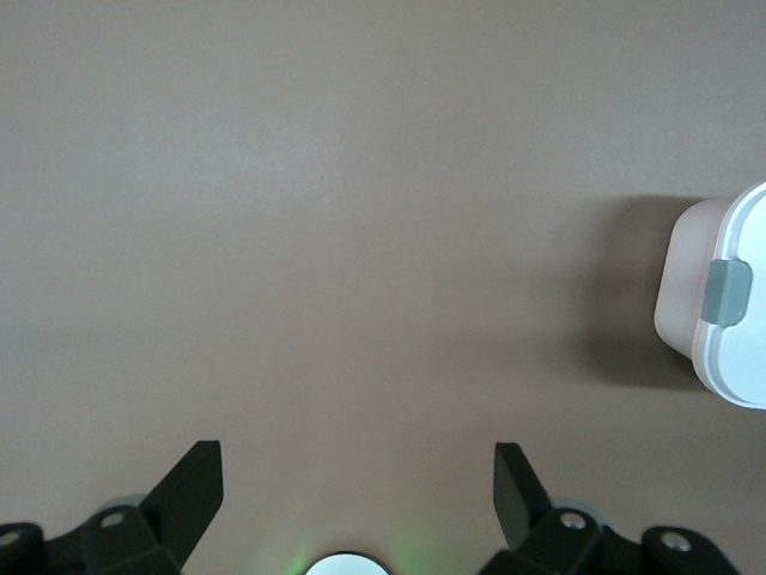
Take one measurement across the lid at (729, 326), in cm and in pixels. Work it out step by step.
Actual size ≈ 19.9 cm
Endpoints: (729, 210), (729, 400)
Apparent size = 400 - 210 = 190 px
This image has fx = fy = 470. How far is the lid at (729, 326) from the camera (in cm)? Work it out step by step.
Distance = focal length × actual size / apparent size = 470 × 19.9 / 190 = 49.2 cm
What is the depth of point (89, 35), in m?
0.575
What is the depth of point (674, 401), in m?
0.639
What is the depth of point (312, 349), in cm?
63.9
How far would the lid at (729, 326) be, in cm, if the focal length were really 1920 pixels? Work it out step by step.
Distance = focal length × actual size / apparent size = 1920 × 19.9 / 190 = 201.1 cm
